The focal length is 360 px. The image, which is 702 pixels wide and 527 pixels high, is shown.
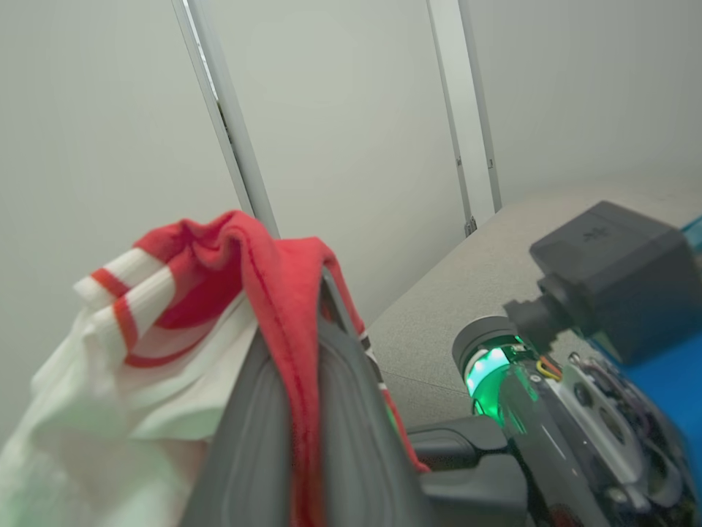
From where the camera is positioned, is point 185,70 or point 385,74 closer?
point 185,70

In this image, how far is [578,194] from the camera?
1123 millimetres

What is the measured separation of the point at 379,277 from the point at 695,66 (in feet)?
3.266

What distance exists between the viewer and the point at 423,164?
1332 mm

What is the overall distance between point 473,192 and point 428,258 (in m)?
0.374

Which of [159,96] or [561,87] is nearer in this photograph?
[159,96]

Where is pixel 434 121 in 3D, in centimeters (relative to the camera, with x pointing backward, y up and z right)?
(-139.2, 54.9, 32.0)

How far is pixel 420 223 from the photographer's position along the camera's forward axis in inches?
52.33

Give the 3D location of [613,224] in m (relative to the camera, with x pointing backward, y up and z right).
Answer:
(-0.096, 0.010, 0.066)

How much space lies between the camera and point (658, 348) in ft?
0.299

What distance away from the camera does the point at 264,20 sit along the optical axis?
2.490ft

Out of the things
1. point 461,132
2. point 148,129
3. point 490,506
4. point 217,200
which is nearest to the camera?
point 490,506

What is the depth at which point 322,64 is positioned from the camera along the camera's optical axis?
2.985 feet

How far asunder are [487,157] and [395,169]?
1.454ft

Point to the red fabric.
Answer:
[284, 292]

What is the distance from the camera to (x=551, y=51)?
1125mm

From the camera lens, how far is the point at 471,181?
4.923ft

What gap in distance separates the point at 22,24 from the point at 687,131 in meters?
1.513
